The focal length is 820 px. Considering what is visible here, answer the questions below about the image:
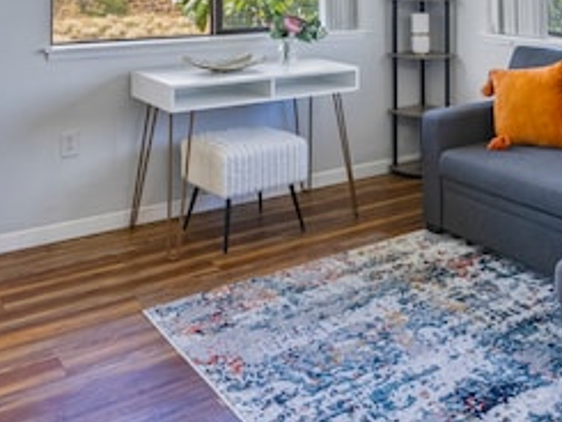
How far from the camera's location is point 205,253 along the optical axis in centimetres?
407

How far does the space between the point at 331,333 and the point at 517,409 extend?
811 mm

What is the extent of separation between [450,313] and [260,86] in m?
1.60

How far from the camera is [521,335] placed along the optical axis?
299 centimetres

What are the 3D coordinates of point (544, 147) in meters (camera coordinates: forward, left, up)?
(3.75, -1.25, 0.29)

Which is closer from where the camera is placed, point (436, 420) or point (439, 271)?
point (436, 420)

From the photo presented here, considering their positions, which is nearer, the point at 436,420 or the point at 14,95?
the point at 436,420

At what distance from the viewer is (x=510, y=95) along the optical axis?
3869 mm

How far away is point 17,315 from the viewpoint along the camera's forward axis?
11.5ft

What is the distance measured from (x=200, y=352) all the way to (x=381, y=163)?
2.55 meters

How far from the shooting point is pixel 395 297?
11.2ft

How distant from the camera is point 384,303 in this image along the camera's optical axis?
3.34 m

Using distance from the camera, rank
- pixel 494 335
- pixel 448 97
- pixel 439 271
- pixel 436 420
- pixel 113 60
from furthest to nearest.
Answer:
pixel 448 97
pixel 113 60
pixel 439 271
pixel 494 335
pixel 436 420

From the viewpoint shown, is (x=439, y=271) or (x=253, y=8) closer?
(x=439, y=271)

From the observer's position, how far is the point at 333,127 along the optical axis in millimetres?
5067

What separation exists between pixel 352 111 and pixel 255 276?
5.68 ft

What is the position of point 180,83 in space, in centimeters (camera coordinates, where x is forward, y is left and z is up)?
(392, 46, 60)

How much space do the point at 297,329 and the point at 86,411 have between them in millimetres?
801

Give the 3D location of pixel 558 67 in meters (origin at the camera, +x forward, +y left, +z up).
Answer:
(3.76, -1.33, 0.68)

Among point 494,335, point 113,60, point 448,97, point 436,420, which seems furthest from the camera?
point 448,97

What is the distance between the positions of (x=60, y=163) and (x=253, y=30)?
1.27 m

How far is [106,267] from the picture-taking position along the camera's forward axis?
3.98 metres

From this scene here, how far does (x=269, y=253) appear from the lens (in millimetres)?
4015
